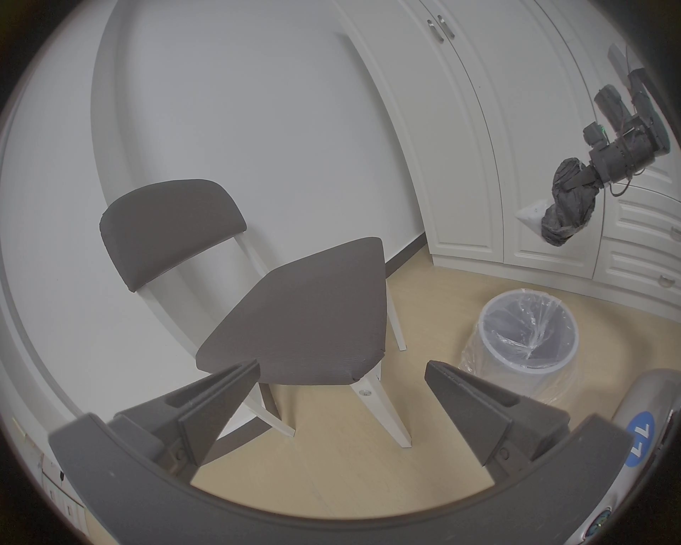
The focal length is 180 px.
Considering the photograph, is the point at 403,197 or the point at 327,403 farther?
the point at 403,197

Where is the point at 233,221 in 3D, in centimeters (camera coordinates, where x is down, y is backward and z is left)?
(-15.2, -48.5, 31.5)

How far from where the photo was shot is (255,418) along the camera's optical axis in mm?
477

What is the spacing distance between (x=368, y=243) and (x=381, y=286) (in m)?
0.186

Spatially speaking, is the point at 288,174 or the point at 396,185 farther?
the point at 396,185

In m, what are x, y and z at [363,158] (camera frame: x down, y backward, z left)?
(-0.609, -0.874, -0.125)

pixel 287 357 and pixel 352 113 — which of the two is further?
pixel 352 113

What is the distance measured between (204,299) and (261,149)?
63.2cm

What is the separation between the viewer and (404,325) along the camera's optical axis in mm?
733

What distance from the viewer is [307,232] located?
789 millimetres

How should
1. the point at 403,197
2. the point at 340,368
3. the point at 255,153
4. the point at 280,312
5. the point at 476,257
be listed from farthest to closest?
1. the point at 403,197
2. the point at 476,257
3. the point at 255,153
4. the point at 280,312
5. the point at 340,368

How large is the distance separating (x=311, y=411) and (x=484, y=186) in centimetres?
105.0

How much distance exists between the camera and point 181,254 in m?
0.321

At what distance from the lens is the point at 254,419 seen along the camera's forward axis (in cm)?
47.6

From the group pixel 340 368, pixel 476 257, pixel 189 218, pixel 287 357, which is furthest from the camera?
pixel 476 257

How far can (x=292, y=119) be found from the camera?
0.648 m

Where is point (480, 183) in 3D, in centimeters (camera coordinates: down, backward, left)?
(-35.0, -56.1, -54.6)

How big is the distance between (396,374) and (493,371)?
0.345 meters

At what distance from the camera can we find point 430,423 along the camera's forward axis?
1.225 feet

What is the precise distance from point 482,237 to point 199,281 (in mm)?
1171

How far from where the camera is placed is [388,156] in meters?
0.962

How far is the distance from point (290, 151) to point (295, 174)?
4.07 inches

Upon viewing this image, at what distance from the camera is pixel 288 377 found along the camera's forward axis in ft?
0.634
